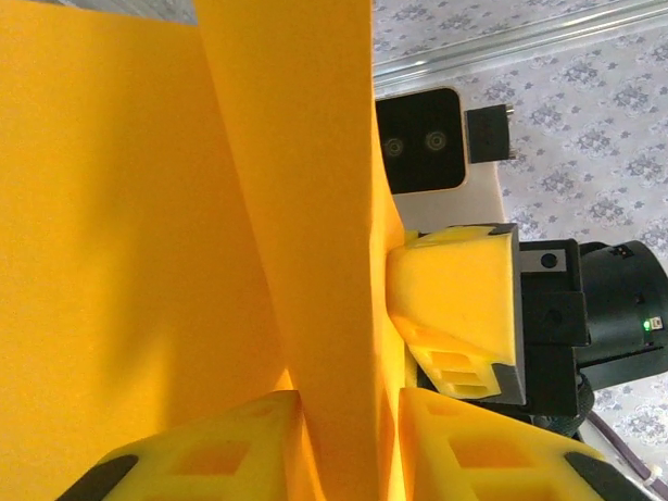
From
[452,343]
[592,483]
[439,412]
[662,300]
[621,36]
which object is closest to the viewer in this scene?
[592,483]

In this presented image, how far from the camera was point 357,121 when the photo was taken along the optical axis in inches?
2.74

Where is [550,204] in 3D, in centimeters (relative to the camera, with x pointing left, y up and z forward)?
(-35.2, 7.4, 68.4)

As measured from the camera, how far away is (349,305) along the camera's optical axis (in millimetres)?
77

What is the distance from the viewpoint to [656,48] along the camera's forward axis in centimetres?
63.9

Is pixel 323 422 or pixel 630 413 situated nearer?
pixel 323 422

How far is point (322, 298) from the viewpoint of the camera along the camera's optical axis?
7.8cm

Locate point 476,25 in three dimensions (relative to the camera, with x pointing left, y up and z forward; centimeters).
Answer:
(-22.3, 35.2, 65.9)

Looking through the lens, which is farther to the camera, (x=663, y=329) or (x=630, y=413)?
(x=630, y=413)

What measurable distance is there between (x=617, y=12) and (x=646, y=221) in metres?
0.319

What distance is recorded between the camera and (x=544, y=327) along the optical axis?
0.501 ft

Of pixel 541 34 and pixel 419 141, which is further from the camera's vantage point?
pixel 541 34

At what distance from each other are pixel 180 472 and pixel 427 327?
57 mm

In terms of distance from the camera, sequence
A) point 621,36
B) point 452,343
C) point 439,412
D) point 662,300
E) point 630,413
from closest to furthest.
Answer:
point 439,412 → point 452,343 → point 662,300 → point 630,413 → point 621,36

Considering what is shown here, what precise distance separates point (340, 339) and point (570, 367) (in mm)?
107

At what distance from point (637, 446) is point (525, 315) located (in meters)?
0.620

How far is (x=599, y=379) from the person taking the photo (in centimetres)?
22.9

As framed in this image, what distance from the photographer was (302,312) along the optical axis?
0.259ft

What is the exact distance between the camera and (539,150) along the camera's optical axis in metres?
0.694

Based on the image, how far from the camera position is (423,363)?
0.112 m

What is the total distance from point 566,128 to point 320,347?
746mm

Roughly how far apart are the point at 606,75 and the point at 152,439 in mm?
810

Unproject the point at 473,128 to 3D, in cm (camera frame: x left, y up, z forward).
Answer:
(-5.7, 5.0, 17.4)
